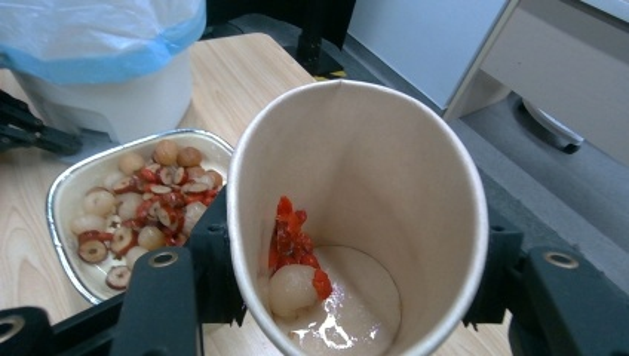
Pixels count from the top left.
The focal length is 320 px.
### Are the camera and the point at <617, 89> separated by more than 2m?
No.

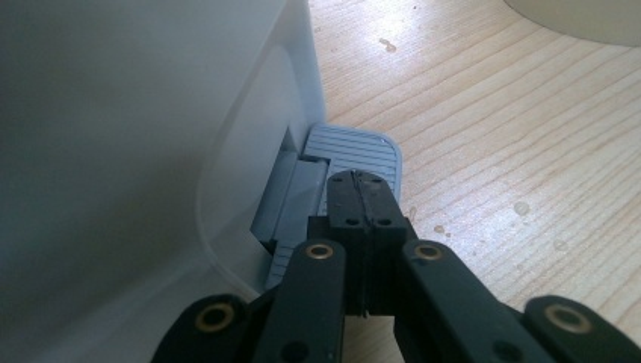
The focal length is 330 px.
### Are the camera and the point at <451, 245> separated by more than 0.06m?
Yes.

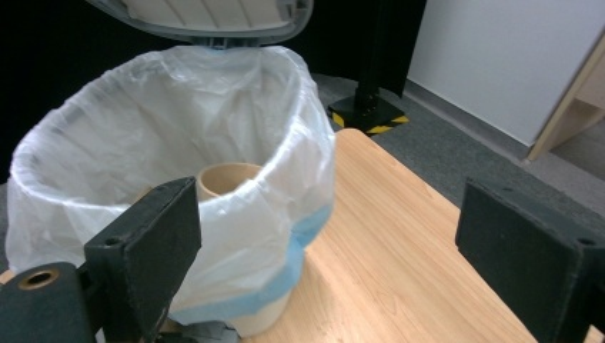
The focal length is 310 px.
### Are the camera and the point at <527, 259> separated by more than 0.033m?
Yes.

